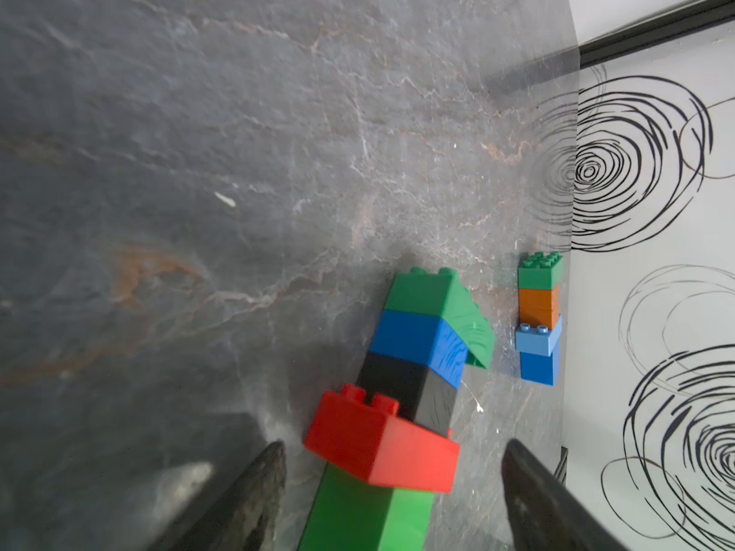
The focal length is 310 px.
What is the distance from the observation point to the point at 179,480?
0.274 ft

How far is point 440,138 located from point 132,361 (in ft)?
0.557

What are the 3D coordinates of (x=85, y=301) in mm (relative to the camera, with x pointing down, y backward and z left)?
(5, -70, 59)

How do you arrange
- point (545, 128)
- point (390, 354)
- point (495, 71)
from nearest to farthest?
1. point (390, 354)
2. point (495, 71)
3. point (545, 128)

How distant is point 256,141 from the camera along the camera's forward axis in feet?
0.316

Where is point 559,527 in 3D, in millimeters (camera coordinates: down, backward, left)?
(49, -60, -40)

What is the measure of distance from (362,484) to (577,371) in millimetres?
624

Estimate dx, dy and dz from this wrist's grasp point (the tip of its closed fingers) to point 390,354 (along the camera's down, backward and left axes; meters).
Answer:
(-0.021, -0.033, -0.002)

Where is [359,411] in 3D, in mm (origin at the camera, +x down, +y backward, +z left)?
(43, -105, 3)

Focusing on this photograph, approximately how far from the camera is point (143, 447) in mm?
78

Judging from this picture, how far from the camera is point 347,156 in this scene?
12.4 cm

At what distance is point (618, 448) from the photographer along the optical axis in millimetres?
519

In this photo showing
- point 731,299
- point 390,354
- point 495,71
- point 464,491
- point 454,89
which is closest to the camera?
point 390,354

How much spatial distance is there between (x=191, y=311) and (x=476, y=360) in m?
0.127

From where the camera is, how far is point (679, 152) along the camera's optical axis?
0.497m

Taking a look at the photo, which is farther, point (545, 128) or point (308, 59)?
point (545, 128)

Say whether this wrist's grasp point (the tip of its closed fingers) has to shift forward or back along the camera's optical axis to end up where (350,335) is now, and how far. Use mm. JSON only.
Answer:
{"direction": "forward", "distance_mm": 34}

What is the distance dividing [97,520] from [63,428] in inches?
0.85

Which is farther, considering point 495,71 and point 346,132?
point 495,71

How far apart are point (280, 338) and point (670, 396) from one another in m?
0.680

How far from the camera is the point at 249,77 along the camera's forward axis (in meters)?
0.094

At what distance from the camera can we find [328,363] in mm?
120

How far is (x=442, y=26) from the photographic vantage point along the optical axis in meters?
0.176

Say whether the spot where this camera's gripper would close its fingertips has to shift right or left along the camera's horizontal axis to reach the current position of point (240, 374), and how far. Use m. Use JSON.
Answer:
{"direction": "left", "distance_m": 0.045}

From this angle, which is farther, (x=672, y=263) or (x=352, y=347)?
(x=672, y=263)

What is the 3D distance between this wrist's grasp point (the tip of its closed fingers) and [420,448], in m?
0.023

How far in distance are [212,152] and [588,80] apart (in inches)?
30.90
